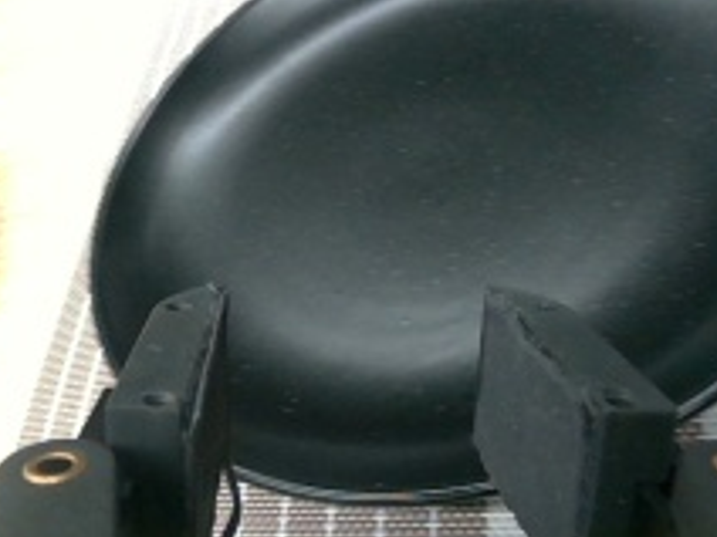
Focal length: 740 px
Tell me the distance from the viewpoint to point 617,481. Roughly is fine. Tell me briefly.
It's about 0.07 m away.
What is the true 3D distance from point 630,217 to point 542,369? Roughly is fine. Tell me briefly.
Close to 0.11 m.
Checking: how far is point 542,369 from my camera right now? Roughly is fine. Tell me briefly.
About 0.08 m.
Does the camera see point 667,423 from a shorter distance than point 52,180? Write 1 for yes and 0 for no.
1
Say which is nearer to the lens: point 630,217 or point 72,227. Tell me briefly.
That would be point 630,217.
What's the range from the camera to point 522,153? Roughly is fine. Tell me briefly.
I'd say 0.21 m.
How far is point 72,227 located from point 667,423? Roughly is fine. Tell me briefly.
Approximately 0.26 m.
